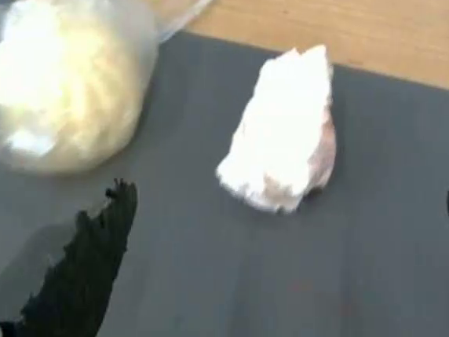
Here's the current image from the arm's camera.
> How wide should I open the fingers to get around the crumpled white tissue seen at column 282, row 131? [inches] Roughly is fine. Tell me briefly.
Somewhere near 2 inches.
